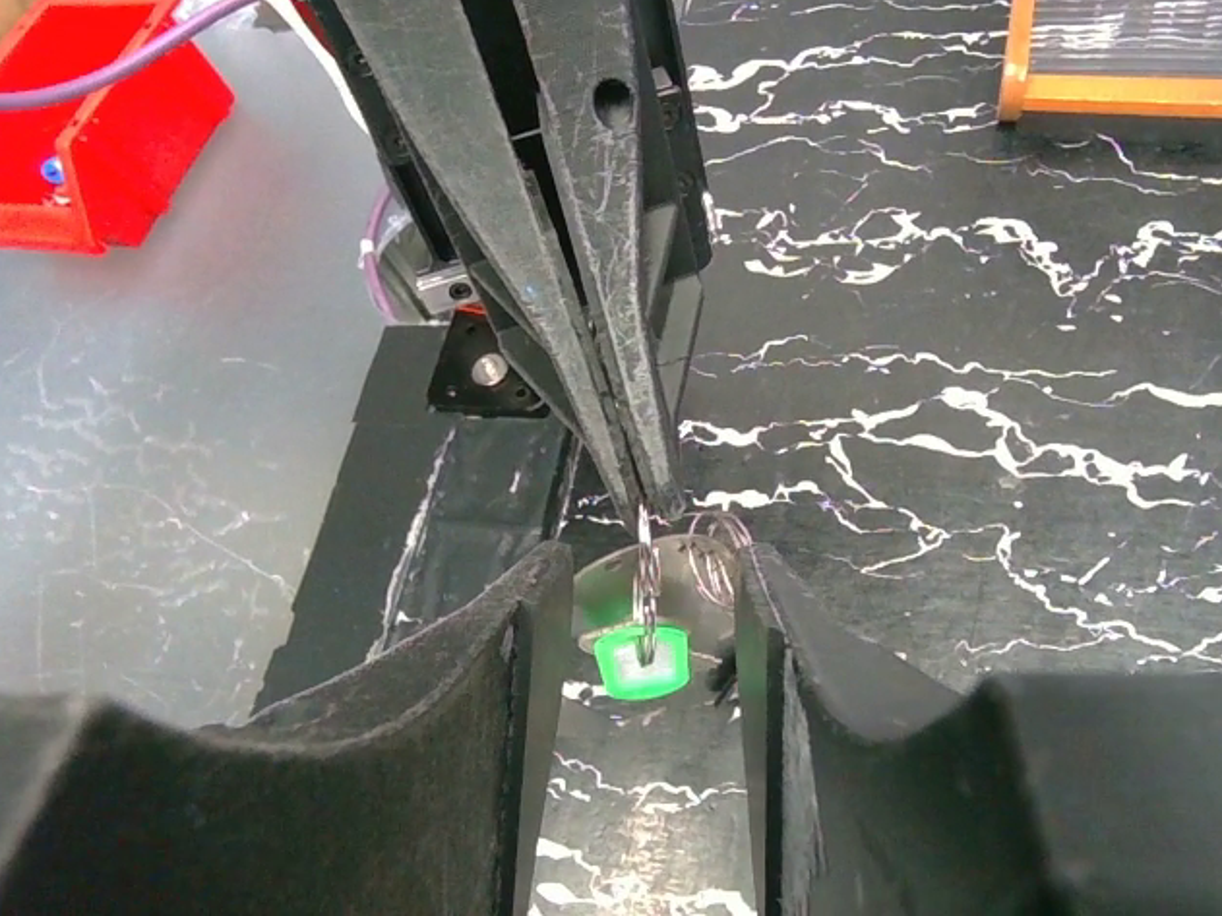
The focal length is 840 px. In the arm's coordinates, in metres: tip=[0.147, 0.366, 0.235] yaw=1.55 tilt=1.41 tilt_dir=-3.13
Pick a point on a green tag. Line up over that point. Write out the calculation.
Green tag: at (671, 653)
Going straight down, the gripper lands at: (687, 631)
Offset right in the image ~ -0.004 m
Offset up in the image ~ -0.004 m
Image right, in the arm's axes = (cos(yaw), sin(yaw)) = (cos(1.55), sin(1.55)) = (0.021, 1.000)
Image up, in the arm's axes = (-sin(yaw), cos(yaw)) = (-1.000, 0.021)
Move = offset right * image right + offset up * image up = -0.004 * (0.021, 1.000) + (-0.004) * (-1.000, 0.021) = (0.004, -0.004) m
Target = tip + move = (0.147, 0.366) + (0.004, -0.004) = (0.151, 0.362) m
Distance to move = sqrt(0.004**2 + (-0.004)**2) = 0.006 m
Lined up before moving (within 0.02 m)? 0.006 < 0.02, so yes
